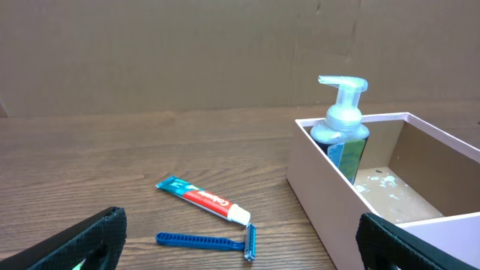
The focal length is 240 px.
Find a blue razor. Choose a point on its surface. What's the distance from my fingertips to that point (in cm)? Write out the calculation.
Where the fingertips would meet: pixel (238, 221), depth ≈ 9.5 cm
Blue razor: pixel (167, 239), depth ≈ 27.4 cm
Forward = object depth − fingertip depth = 27.4 − 9.5 = 17.9 cm
Right of the fingertips ≈ -8.2 cm
Down from the fingertips ≈ 8.4 cm
Distance = √(forward² + right² + down²) = √(17.9² + (-8.2)² + 8.4²) = 21.4 cm
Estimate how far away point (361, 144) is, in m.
0.314
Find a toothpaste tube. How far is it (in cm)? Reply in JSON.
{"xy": [175, 186], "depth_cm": 34.7}
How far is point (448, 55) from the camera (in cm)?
64.0
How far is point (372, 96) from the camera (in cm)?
67.0
